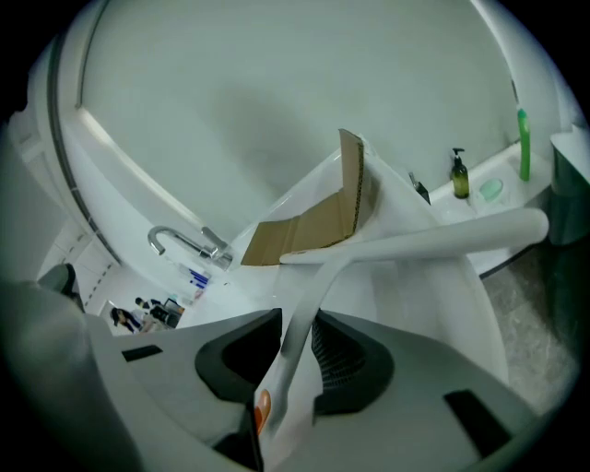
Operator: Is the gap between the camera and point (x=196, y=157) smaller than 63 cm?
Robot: Yes
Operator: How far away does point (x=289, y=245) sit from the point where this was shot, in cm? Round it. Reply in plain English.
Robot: The camera sees point (x=289, y=245) at a depth of 23 cm.
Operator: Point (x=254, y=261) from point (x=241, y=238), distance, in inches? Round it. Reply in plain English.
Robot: The straight-line distance between point (x=254, y=261) and point (x=241, y=238) is 6 in.
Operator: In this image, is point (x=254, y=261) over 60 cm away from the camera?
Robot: No
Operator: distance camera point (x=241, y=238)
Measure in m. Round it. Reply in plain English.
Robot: Relative to the camera, point (x=241, y=238) sits at a depth of 0.38 m.
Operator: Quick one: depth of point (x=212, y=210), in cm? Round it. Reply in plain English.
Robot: The camera sees point (x=212, y=210) at a depth of 60 cm.
